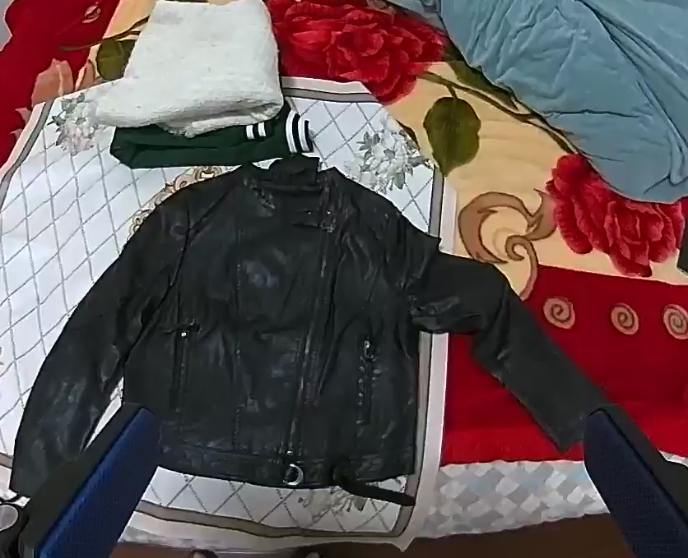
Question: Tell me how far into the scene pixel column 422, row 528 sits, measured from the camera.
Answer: Approximately 0.754 m

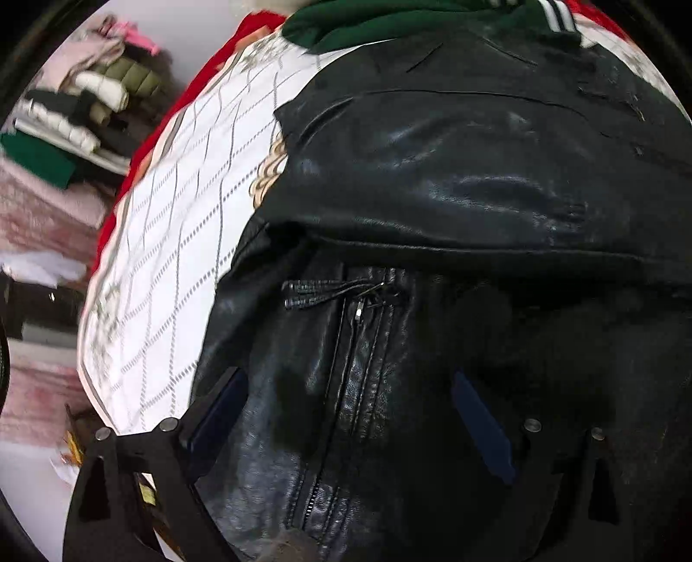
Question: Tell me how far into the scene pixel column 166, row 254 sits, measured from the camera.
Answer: Approximately 0.274 m

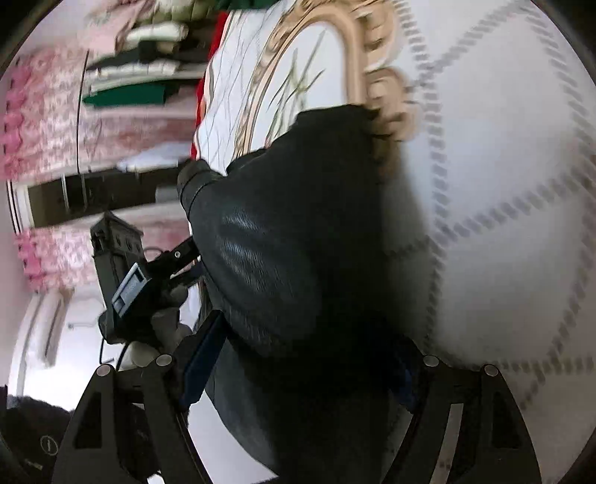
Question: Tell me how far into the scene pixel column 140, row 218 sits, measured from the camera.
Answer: Approximately 1.864 m

